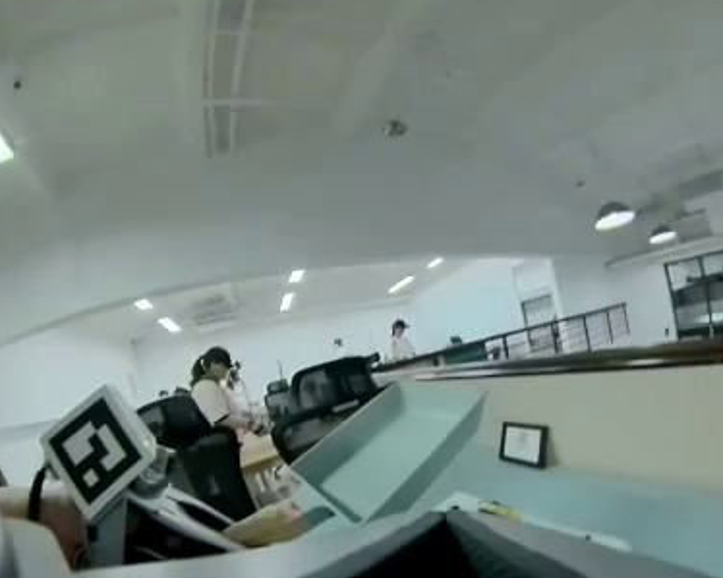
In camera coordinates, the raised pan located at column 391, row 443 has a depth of 1.1 feet.
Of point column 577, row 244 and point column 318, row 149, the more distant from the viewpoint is point column 577, row 244.
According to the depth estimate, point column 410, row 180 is 11.4 feet from the camera.
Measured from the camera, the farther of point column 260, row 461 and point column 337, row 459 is point column 260, row 461.
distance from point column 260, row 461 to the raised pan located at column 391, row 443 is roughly 4.9 feet
